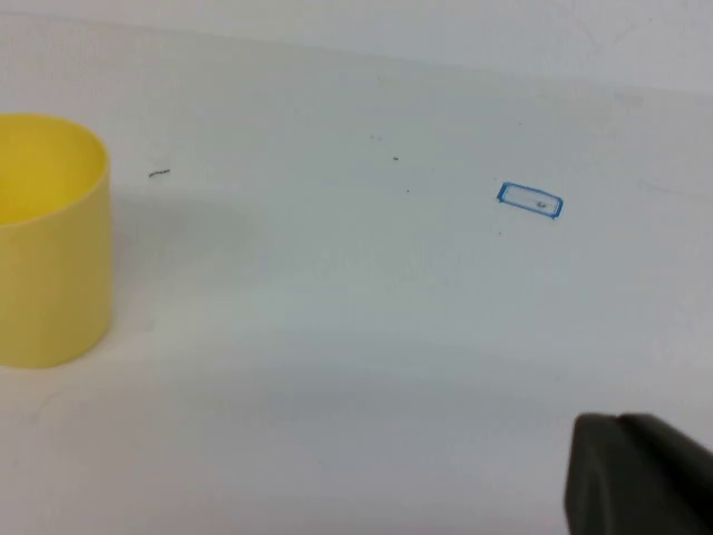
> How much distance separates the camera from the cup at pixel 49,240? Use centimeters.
Around 25.0 cm.
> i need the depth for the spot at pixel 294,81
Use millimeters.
Close to 490 mm.
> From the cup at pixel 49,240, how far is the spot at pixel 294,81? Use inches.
About 11.0 in.
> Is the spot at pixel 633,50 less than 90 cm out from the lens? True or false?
True
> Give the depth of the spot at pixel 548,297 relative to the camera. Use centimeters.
Estimated at 35.7 cm.
